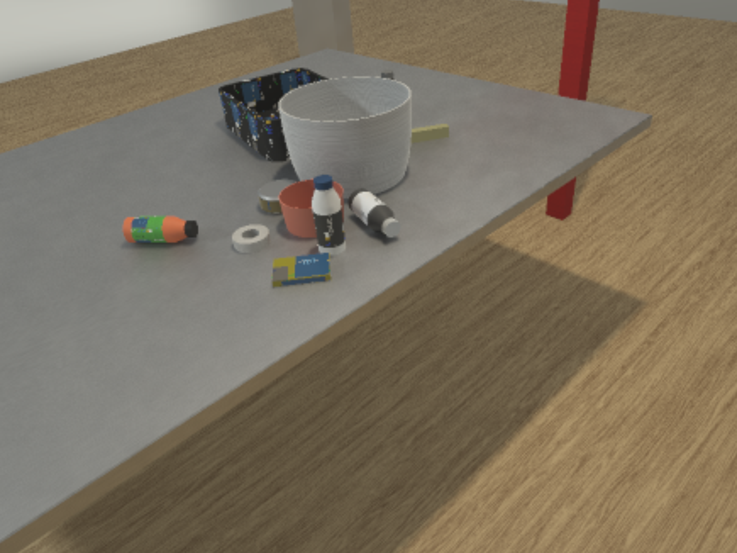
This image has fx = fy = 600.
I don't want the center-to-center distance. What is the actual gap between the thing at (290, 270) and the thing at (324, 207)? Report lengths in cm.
0.9
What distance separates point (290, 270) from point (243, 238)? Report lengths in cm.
13.6
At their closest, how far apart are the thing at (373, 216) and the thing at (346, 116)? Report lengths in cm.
4.4
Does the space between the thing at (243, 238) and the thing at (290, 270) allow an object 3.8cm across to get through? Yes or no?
yes
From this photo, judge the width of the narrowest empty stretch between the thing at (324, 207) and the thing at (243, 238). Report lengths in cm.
9.2
